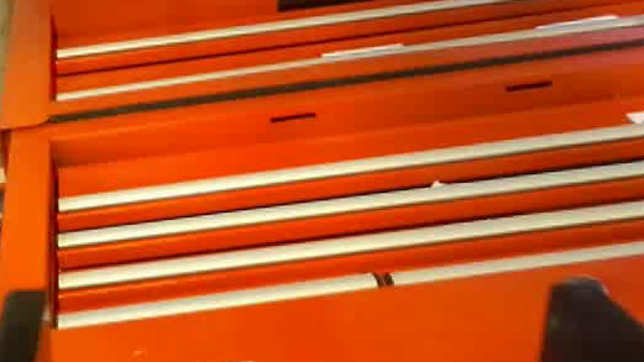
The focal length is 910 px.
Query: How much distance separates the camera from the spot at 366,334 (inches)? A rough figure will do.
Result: about 18 in
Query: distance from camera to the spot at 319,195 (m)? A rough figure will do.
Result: about 0.64 m
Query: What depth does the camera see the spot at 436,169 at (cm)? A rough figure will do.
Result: about 65 cm
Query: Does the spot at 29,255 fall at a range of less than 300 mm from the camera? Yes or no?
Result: no
